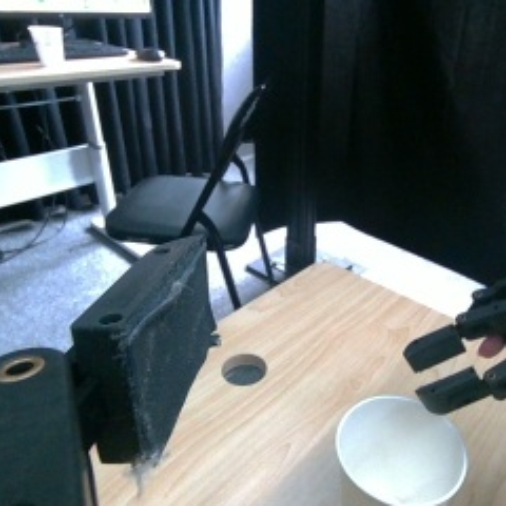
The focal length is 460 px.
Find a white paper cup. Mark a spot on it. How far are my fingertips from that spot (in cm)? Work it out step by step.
Where the fingertips would meet: pixel (361, 284), depth ≈ 11.4 cm
White paper cup: pixel (399, 443), depth ≈ 34.6 cm
Ahead = object depth - fingertip depth = 34.6 - 11.4 = 23.2 cm
Right of the fingertips ≈ 4.8 cm
Down from the fingertips ≈ 13.6 cm
Total distance = √(ahead² + right² + down²) = √(23.2² + 4.8² + 13.6²) = 27.3 cm
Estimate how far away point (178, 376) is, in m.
0.086
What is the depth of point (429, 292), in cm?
167.6
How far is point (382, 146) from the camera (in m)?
1.502
